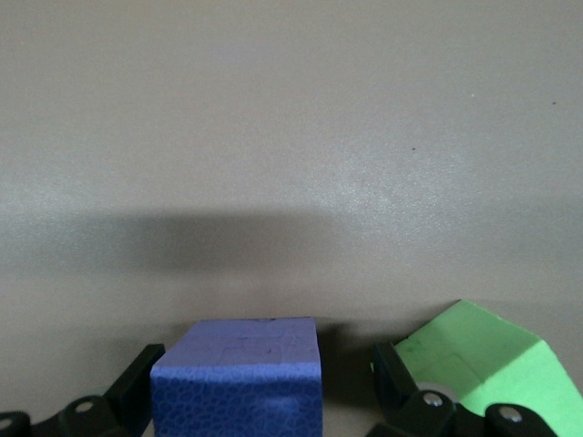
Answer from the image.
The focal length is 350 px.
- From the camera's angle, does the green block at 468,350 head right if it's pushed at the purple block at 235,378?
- no
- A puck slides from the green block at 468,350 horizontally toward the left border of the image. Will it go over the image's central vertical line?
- yes
